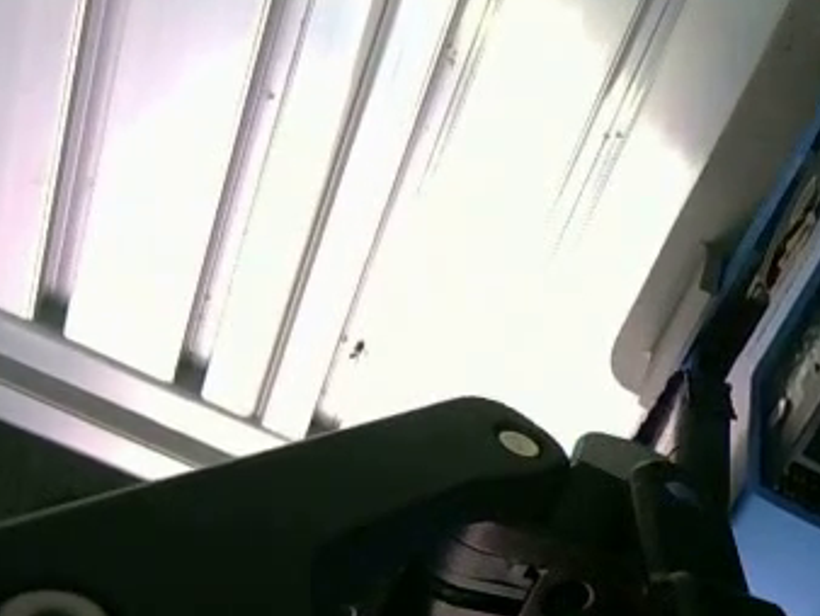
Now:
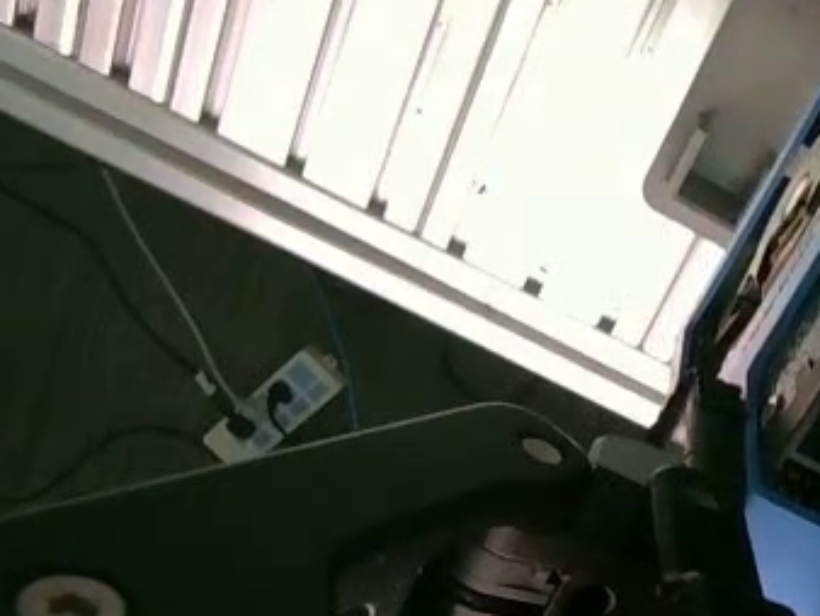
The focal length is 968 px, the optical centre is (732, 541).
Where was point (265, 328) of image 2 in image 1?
hidden
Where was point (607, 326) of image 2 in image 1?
hidden
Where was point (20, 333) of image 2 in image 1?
out of view
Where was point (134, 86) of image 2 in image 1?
out of view
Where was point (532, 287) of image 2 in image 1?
hidden
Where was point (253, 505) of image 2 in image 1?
on the gripper
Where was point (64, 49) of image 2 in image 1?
out of view
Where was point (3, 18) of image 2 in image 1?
out of view
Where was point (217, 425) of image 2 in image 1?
hidden
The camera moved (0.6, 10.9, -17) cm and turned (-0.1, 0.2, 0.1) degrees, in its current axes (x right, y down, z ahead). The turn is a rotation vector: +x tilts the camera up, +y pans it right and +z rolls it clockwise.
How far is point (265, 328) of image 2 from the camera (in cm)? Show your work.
Match in image 1: hidden, so can't triangulate
Estimated depth ≈ 132.4 cm
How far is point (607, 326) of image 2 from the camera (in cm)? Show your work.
Match in image 1: hidden, so can't triangulate
Estimated depth ≈ 48.4 cm
